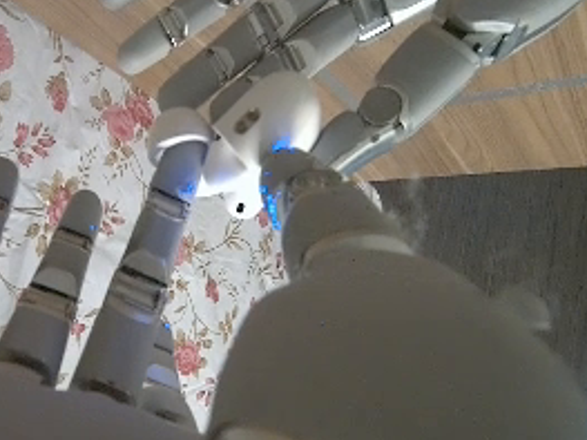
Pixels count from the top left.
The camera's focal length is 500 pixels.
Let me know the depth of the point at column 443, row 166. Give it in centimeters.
85.0
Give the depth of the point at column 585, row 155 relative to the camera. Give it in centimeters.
76.4
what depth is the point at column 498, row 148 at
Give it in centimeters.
78.3
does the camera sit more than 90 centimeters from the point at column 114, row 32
Nope.
